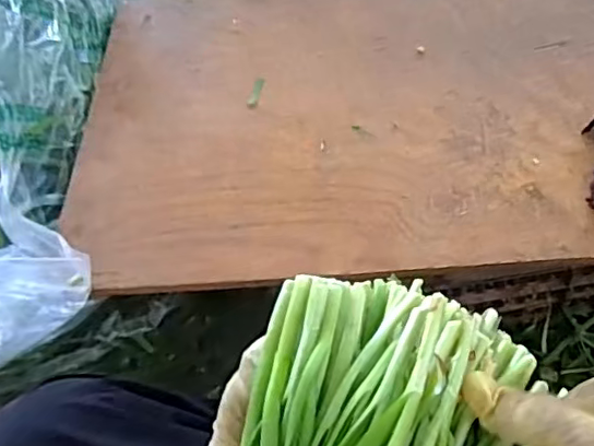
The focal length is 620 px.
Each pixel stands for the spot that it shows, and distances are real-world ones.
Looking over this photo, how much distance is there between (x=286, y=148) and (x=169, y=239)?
11.4 cm

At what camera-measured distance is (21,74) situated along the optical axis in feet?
1.755

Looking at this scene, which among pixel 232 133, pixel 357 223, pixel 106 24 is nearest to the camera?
pixel 357 223

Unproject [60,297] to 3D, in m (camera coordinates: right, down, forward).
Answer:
(-0.152, 0.050, 0.481)

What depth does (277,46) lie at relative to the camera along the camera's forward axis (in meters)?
0.577

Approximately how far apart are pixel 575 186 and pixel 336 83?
0.224m

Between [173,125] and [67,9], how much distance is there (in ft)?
0.467

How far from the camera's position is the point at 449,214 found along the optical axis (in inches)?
18.18

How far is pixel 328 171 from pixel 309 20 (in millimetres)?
166

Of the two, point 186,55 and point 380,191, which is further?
point 186,55

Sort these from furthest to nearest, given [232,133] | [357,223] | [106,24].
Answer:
1. [106,24]
2. [232,133]
3. [357,223]

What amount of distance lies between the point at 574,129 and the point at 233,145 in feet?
0.926

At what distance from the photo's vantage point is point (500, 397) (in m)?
0.206

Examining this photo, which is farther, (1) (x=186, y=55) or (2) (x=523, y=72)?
(1) (x=186, y=55)

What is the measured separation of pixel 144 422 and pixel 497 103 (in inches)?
13.65

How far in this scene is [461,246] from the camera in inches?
17.60

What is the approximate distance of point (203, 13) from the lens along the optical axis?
620mm

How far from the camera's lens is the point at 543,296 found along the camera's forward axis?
21.26 inches

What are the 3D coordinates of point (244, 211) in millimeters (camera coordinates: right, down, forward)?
(-36, -9, 511)

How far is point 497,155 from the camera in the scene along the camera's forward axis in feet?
1.555

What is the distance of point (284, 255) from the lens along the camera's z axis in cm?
48.2

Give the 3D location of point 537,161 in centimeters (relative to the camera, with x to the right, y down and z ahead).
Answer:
(19.0, -4.9, 46.2)

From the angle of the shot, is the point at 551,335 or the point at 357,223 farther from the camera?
the point at 551,335
